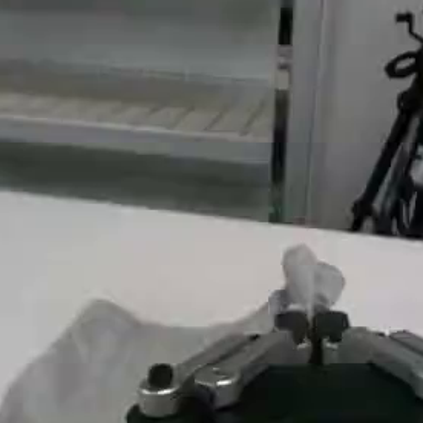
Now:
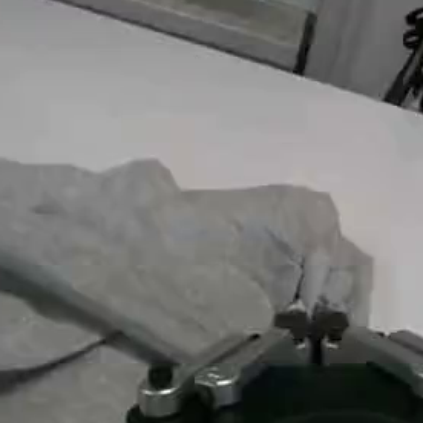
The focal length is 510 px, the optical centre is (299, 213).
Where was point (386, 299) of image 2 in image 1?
out of view
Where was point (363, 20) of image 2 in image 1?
[333, 79]
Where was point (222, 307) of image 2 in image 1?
out of view
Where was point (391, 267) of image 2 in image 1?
out of view
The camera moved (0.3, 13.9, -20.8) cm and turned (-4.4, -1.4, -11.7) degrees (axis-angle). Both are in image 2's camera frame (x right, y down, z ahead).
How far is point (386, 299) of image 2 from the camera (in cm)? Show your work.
Match in image 1: out of view, so can't triangulate
Depth by eye ≈ 27.7 cm
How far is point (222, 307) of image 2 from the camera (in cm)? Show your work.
Match in image 1: out of view, so can't triangulate
Depth by eye ≈ 22.5 cm
